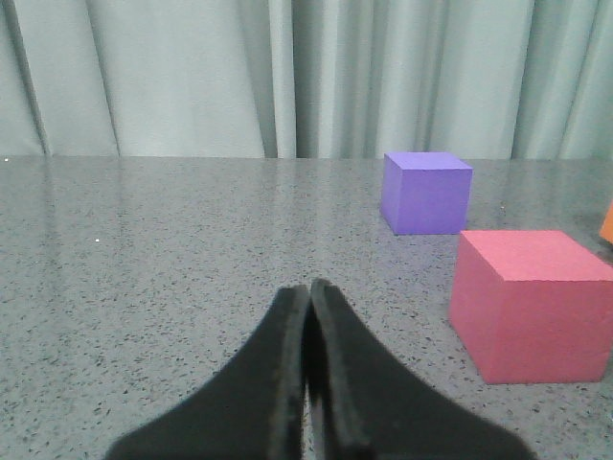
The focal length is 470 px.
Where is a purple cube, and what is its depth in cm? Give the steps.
Position in the image: (426, 184)
Endpoints: (382, 193), (468, 193)
Span in the image = 468 - 382 = 86 px
Real span ~ 7.9 cm
Distance = focal length * real span / span in the image = 470 * 7.9 / 86 = 43.2 cm
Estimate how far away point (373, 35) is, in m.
0.64
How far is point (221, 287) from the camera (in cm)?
31.9
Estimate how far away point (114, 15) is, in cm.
58.7
